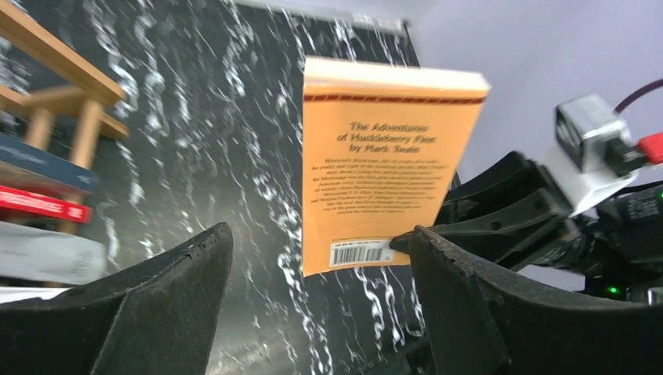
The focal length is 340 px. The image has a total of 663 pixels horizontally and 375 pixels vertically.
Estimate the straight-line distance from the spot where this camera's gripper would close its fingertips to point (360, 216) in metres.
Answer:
0.111

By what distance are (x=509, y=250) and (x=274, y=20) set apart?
61.9 centimetres

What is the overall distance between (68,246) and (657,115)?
33.43 inches

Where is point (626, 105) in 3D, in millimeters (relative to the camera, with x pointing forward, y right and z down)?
(601, 543, -153)

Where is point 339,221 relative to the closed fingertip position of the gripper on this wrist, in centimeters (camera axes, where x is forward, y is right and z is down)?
(10.9, 1.3, 0.6)

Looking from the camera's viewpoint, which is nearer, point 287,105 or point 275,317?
point 275,317

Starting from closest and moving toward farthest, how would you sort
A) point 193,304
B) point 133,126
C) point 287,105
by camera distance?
point 193,304
point 133,126
point 287,105

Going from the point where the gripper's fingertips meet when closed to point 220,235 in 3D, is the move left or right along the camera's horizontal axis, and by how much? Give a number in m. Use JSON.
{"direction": "left", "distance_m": 0.039}

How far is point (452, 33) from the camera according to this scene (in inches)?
33.84

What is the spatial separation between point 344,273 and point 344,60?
1.523ft

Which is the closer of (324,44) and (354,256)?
(354,256)

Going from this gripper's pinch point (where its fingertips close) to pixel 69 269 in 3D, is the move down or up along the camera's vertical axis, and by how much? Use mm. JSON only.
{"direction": "down", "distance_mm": 45}

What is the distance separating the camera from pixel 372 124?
201mm

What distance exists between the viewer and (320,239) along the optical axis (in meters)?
0.269

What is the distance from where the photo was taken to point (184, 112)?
1.702 feet

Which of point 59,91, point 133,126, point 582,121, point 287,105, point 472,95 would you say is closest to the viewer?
point 472,95

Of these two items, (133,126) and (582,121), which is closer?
(582,121)

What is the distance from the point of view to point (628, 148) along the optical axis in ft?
0.699

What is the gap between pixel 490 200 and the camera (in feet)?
0.927

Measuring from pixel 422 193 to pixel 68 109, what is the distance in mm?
403

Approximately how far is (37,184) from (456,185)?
0.798 m

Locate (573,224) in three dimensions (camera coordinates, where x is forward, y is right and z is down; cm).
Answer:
(23.6, 17.6, 2.4)

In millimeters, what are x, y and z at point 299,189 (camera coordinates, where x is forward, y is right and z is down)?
(592, -45, -2)

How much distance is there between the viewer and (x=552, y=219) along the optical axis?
0.234m

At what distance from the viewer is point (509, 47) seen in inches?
29.55

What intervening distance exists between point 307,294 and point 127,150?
1.112ft

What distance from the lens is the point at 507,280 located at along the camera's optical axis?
0.087m
